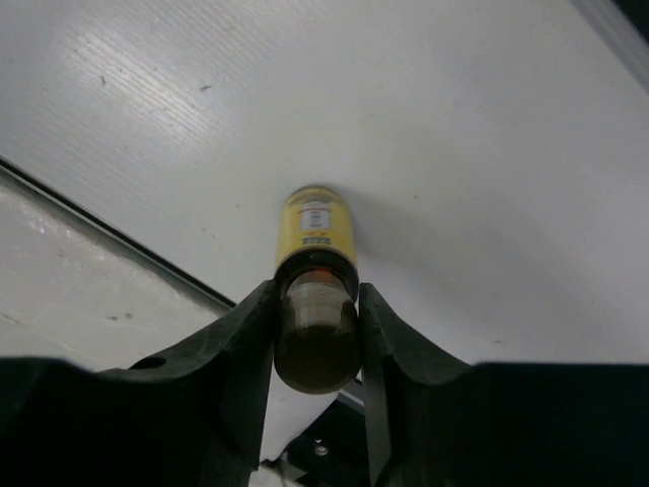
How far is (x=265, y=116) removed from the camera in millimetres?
240

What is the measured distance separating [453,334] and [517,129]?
0.15 meters

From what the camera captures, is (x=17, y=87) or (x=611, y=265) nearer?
(x=17, y=87)

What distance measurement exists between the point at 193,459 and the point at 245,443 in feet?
0.10

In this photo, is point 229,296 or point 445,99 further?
point 229,296

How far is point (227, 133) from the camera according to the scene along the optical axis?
242 millimetres

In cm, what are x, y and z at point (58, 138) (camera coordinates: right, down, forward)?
(-16.5, -6.2, 23.7)

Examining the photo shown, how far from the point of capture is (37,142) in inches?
9.35

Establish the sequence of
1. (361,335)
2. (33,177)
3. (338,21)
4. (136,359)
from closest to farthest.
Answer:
(361,335)
(338,21)
(33,177)
(136,359)

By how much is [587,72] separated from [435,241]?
139 millimetres

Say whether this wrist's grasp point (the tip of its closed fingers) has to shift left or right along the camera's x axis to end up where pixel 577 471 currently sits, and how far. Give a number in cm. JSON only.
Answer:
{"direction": "right", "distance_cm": 2.3}

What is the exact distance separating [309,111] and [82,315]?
0.21 meters

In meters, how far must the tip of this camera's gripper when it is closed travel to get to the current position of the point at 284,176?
0.12

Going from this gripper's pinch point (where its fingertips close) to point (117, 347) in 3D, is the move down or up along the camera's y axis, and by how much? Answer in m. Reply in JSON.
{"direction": "down", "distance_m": 0.058}

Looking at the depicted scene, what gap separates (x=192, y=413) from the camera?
6.1 cm

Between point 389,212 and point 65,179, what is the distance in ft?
0.68

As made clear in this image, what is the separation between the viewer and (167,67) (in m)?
0.23

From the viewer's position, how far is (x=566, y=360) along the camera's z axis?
322mm

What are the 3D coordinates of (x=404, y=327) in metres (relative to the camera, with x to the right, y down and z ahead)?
(0.017, 0.021, 0.098)

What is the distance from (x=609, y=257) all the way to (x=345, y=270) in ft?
0.78

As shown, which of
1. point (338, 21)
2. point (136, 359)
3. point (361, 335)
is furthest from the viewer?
point (136, 359)

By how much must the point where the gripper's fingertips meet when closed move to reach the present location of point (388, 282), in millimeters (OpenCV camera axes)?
(46, 11, 137)

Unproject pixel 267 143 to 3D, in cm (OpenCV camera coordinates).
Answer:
(-4.0, -6.0, 24.6)

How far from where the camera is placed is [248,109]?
9.36 inches

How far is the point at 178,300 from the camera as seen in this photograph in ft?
0.91

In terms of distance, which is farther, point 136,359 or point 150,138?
point 136,359

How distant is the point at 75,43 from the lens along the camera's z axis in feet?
0.72
